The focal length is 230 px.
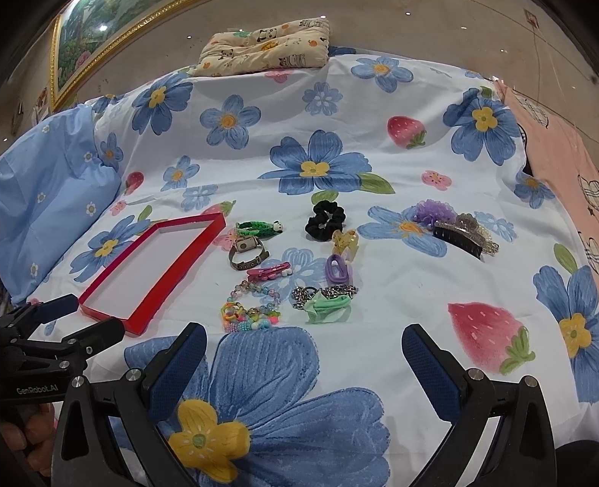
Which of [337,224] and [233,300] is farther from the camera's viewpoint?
[337,224]

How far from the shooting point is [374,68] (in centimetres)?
51.1

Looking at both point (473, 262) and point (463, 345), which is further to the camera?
point (473, 262)

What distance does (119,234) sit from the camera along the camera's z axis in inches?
20.16

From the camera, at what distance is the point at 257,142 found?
61.2 centimetres

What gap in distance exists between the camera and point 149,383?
5.8 centimetres

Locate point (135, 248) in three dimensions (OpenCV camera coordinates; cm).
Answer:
(-36.8, 0.4, 43.3)

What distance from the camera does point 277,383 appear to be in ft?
0.557

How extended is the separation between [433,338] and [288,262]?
0.209 metres

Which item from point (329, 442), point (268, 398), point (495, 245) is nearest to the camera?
point (329, 442)

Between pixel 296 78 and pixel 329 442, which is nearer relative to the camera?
pixel 329 442

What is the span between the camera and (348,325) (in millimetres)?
213

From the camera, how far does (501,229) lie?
0.335 meters

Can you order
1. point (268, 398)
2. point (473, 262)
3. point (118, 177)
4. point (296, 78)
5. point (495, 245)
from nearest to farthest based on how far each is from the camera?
point (268, 398) → point (473, 262) → point (495, 245) → point (296, 78) → point (118, 177)

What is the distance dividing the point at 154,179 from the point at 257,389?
30.28 inches

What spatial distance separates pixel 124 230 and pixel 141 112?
1.386 ft

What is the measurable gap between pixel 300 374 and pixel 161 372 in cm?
13.8

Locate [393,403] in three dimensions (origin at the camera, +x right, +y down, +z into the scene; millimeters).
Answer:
(73, 121, 138)

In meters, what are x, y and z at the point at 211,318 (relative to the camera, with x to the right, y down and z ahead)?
(-0.103, 0.086, 0.248)

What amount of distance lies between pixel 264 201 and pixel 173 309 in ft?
0.958

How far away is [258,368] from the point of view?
18.0cm

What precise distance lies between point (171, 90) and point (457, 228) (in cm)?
83.3

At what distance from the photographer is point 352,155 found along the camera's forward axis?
585 millimetres
